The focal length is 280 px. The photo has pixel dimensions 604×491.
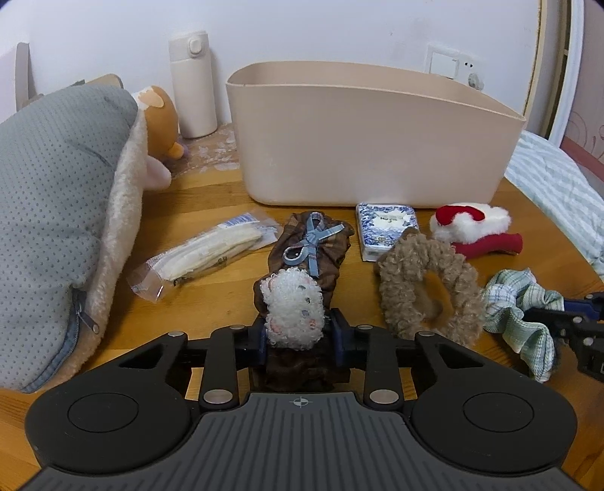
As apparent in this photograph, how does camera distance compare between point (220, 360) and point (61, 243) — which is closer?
point (220, 360)

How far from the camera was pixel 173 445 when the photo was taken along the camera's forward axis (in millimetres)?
42

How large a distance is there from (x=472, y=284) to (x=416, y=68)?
521 millimetres

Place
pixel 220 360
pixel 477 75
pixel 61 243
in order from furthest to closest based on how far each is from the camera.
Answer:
pixel 477 75 > pixel 61 243 > pixel 220 360

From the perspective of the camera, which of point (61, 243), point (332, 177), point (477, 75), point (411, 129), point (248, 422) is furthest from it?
point (477, 75)

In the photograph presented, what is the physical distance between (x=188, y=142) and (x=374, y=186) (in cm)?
31.6

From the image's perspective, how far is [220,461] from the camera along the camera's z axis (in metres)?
0.04

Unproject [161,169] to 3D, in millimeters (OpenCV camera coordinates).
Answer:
(-146, -83, 258)

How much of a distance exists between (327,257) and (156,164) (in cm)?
20.9

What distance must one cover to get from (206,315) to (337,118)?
0.17 m

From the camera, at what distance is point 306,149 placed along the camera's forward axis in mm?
213

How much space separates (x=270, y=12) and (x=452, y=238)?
1.466 ft

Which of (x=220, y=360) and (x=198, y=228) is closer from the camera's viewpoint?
(x=220, y=360)

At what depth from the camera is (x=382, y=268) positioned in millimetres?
172

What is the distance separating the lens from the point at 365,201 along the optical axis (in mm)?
252

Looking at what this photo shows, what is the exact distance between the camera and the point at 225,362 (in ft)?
0.25

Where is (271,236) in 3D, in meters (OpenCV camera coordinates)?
(-0.026, -0.010, 0.227)

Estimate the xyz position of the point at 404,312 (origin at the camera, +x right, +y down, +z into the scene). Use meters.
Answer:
(0.060, 0.038, 0.159)

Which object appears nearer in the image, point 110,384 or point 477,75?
point 110,384

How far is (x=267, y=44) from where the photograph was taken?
0.39m

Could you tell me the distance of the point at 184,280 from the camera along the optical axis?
0.654ft

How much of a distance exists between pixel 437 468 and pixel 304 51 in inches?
21.07

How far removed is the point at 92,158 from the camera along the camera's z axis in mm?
147
